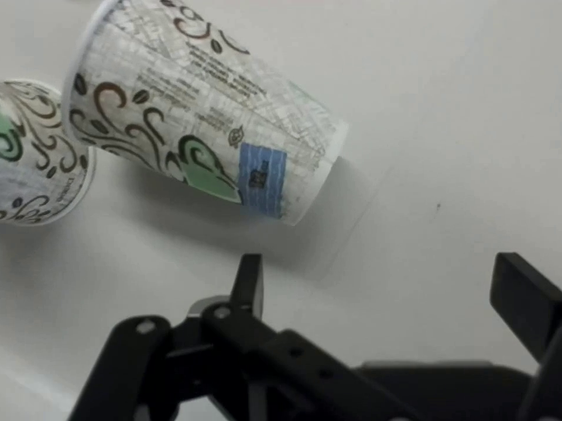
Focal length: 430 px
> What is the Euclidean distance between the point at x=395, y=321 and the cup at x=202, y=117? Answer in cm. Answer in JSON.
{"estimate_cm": 16.6}
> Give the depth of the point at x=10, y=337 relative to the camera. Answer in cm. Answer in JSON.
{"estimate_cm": 29.0}
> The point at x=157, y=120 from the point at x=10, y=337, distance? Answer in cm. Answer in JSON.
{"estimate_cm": 20.7}
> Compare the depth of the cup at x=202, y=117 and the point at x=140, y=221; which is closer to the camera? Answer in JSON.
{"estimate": "cup at x=202, y=117"}
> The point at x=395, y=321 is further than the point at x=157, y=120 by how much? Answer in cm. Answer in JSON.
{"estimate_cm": 7.8}
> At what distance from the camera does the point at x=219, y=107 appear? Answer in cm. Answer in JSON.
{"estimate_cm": 17.8}
